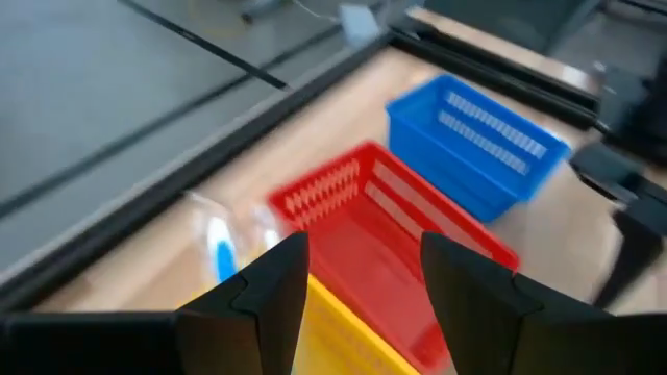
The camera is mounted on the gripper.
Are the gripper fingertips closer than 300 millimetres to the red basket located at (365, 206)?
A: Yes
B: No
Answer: A: Yes
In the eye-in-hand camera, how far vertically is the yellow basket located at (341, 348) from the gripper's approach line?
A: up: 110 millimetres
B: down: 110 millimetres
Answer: B: down: 110 millimetres
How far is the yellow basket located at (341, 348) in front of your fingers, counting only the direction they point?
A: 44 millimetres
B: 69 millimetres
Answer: B: 69 millimetres
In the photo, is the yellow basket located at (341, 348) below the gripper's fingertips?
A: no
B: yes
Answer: B: yes
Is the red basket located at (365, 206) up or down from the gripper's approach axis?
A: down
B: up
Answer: A: down
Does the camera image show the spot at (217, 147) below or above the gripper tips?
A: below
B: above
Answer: B: above
